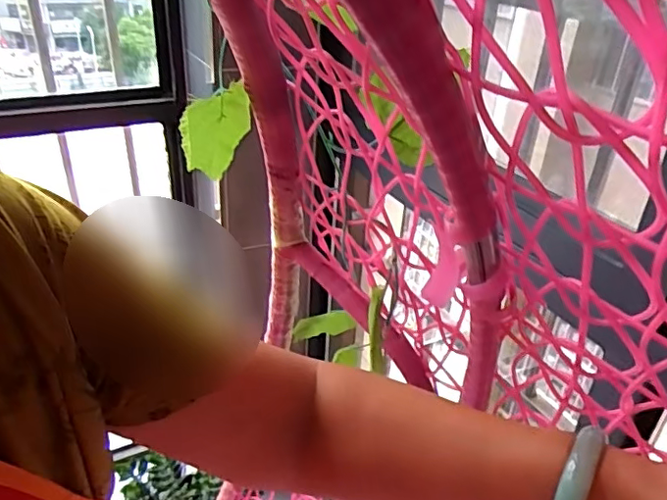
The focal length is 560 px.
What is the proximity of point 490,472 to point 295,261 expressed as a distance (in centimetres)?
28.5

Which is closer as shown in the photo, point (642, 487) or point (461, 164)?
point (461, 164)

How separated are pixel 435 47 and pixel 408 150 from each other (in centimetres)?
20.7

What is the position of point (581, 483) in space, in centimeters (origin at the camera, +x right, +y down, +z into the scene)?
(12.5, 11.8, 28.3)

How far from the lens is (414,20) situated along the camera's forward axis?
0.163 meters

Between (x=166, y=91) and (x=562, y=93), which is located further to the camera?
(x=166, y=91)

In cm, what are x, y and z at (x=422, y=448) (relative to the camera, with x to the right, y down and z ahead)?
(5.0, 11.2, 31.7)

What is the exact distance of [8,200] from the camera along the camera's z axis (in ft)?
0.720

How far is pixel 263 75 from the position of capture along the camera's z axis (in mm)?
362

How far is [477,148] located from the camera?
22.6 cm

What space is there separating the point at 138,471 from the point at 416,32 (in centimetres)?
106.4

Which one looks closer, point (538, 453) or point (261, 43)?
point (538, 453)

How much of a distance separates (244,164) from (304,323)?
41.7 centimetres

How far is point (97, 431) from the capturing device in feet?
0.852

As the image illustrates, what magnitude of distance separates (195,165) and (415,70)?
9.24 inches

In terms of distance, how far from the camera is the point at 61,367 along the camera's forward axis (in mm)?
226

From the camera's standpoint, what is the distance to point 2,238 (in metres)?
0.209

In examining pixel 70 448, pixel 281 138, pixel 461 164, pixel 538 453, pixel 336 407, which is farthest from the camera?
pixel 281 138

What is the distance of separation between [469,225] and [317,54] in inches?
4.97

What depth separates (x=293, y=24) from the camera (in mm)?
314

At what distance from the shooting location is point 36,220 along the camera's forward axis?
227 mm

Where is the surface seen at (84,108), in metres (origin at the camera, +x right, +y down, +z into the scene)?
(-0.410, -0.234, 0.924)

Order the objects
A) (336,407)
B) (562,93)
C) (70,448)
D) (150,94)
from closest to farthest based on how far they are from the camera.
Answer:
(562,93), (70,448), (336,407), (150,94)
